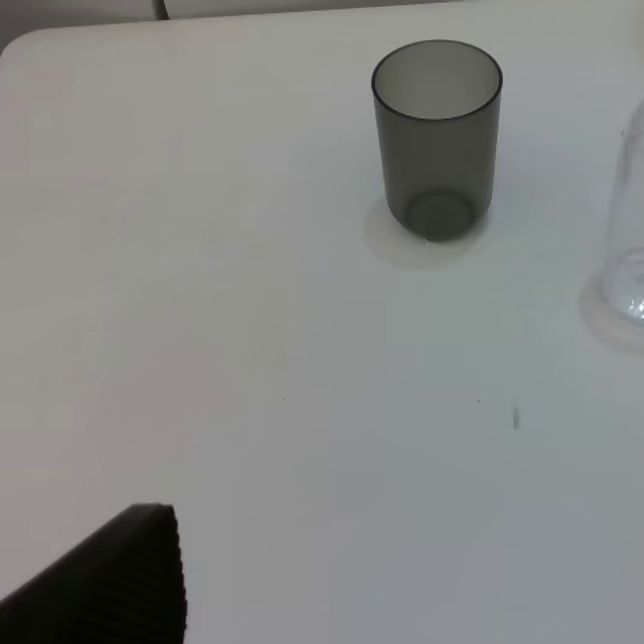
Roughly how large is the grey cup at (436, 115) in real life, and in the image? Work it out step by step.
Physical span ≈ 11.0 cm
Endpoints: (436, 41), (436, 241)
Apparent span = 241 - 41 = 200 px
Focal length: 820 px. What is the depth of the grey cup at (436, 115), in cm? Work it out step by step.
Distance = focal length * physical span / apparent span = 820 * 11.0 / 200 = 45.1 cm
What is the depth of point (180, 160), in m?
0.54
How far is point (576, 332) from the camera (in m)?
0.44
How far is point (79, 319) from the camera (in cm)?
45.5
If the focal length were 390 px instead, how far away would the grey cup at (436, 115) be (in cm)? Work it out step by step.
Distance = focal length * physical span / apparent span = 390 * 11.0 / 200 = 21.4 cm
